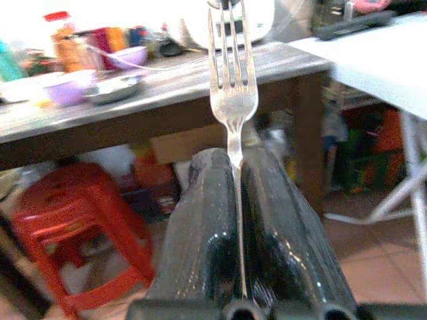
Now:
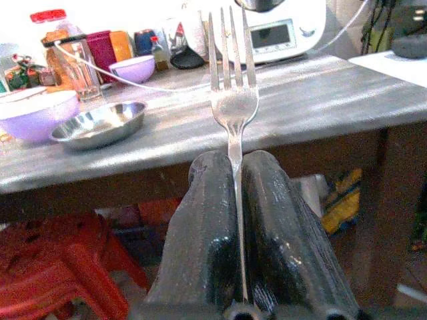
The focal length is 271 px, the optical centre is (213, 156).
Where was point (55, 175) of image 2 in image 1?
[91, 116]
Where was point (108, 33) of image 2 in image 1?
[107, 29]
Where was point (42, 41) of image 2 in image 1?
[53, 36]
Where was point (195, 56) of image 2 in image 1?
[177, 46]
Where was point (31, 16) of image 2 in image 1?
[44, 16]
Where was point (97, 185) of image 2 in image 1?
[116, 122]
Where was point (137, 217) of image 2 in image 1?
[135, 182]
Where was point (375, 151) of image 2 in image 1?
[286, 95]
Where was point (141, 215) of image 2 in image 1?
[139, 179]
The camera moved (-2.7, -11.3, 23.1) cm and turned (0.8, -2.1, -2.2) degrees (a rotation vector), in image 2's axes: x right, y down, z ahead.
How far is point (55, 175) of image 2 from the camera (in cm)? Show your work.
Match in image 1: (91, 116)
Lens distortion: small
Corrected for the turn = (91, 116) rotated by (-0.8, 2.1, 2.2) degrees = (105, 116)
Disparity in y = 116 - 175 = -59 px
Pixels from centre = 116 - 156 = -40 px
Depth = (focal length * move down - pixels from centre * move ahead) / disparity = (271 * (-11.3) - (-40) * 23.1) / (-59) = (-3062.3 - (-924)) / (-59) = -2138.3 / (-59) = 36.2 cm
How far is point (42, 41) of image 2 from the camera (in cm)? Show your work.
Match in image 1: (53, 36)
Lens distortion: small
Corrected for the turn = (53, 36) rotated by (-0.8, 2.1, 2.2) degrees = (72, 37)
Disparity in x = 72 - 42 = 30 px
Pixels from centre = 72 - 213 = -141 px
Depth = (focal length * move right - pixels from centre * move ahead) / disparity = (271 * (-2.7) - (-141) * 23.1) / 30 = (-731.7 - (-3257.1)) / 30 = 2525.4 / 30 = 84.2 cm
